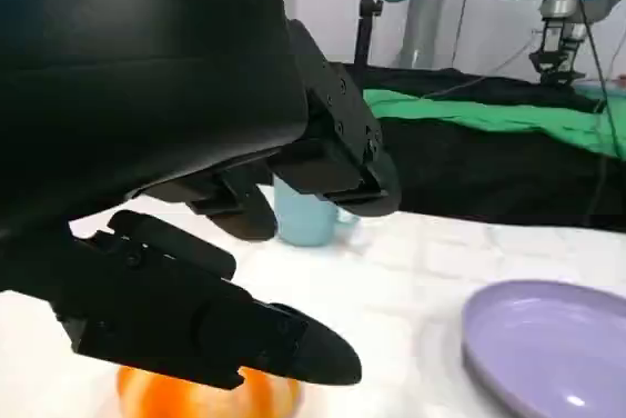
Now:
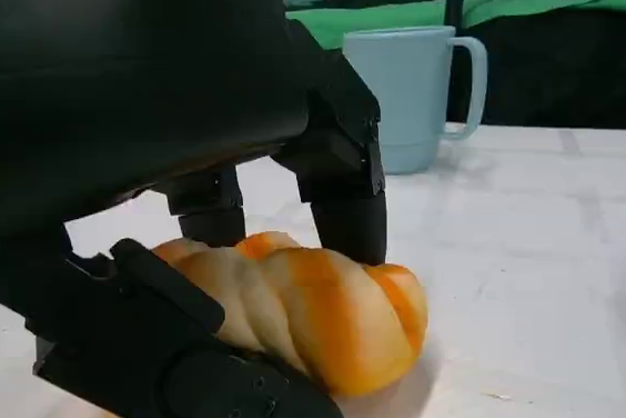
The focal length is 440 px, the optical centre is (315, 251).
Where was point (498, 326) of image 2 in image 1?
[355, 351]
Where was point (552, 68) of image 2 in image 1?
[422, 158]
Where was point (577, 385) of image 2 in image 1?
[387, 380]
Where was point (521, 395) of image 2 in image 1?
[360, 385]
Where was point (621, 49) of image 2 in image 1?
[466, 152]
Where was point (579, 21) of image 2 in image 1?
[440, 129]
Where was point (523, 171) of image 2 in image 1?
[387, 249]
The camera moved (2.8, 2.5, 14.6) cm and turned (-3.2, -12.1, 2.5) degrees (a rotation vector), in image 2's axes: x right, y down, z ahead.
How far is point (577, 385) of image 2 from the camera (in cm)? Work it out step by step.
Same point in image 1: (387, 380)
Lens distortion: small
Corrected for the turn = (387, 380) rotated by (3.2, 12.1, -2.5) degrees = (491, 355)
Disparity in x = 491 − 577 = -86 px
Pixels from centre = 491 − 315 = 176 px
Depth = (focal length × move right − pixels from centre × move ahead) ÷ disparity = (440 × 2.8 − 176 × 14.6) ÷ (-86) = (1232 − 2569.6) ÷ (-86) = -1337.6 ÷ (-86) = 15.6 cm
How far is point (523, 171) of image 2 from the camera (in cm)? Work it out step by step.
Same point in image 1: (387, 249)
Lens distortion: small
Corrected for the turn = (387, 249) rotated by (3.2, 12.1, -2.5) degrees = (487, 218)
Disparity in y = 218 − 171 = 47 px
Pixels from centre = 218 − 251 = -33 px
Depth = (focal length × move down − pixels from centre × move ahead) ÷ disparity = (440 × 2.5 − (-33) × 14.6) ÷ 47 = (1100 − (-481.8)) ÷ 47 = 1581.8 ÷ 47 = 33.7 cm
